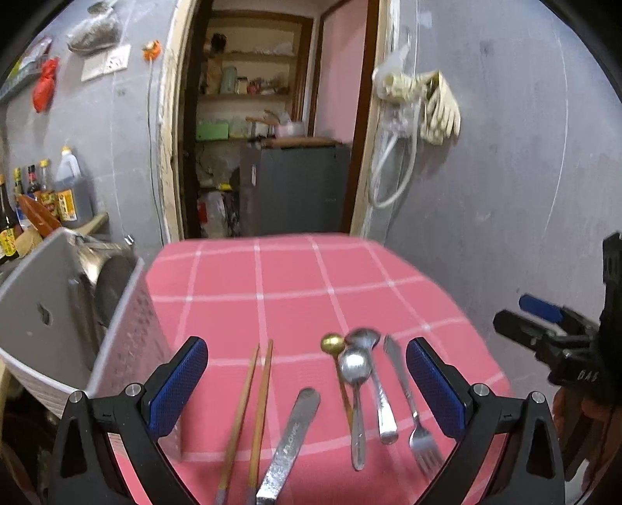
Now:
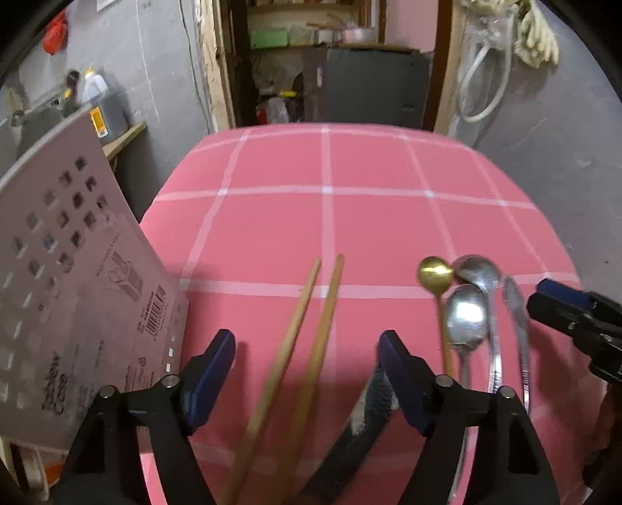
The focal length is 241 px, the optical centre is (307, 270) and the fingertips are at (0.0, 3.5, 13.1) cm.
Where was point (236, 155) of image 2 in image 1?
[195, 268]
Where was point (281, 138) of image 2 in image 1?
[226, 255]
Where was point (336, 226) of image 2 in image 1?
[267, 322]
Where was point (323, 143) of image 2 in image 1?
[256, 259]
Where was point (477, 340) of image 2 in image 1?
[363, 378]
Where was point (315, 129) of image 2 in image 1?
[249, 247]
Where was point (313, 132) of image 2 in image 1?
[248, 250]
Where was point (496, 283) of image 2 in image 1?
[376, 342]
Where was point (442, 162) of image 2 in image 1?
[343, 262]
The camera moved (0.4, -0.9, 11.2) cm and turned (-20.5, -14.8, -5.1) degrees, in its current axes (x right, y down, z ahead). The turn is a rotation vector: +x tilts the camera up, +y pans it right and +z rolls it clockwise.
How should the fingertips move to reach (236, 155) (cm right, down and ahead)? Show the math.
Same point in image 1: (195, 268)
Lens distortion: too large to triangulate
Estimated depth ≈ 25.1 cm
Right of the camera ≈ -8.4 cm
Down from the camera ≈ -13.6 cm
Offset = (right, down, depth) − fingertips = (-8.4, -13.6, 25.1) − (0.0, 3.5, 13.1) = (-8.4, -17.1, 12.0) cm
Between the fingers? no
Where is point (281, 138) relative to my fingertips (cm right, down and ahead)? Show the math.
Same point in image 1: (226, 255)
Lens distortion: too large to triangulate
Estimated depth ≈ 26.2 cm
Right of the camera ≈ -3.2 cm
Down from the camera ≈ -16.3 cm
Offset = (right, down, depth) − fingertips = (-3.2, -16.3, 26.2) − (0.0, 3.5, 13.1) = (-3.2, -19.8, 13.1) cm
Between the fingers? no
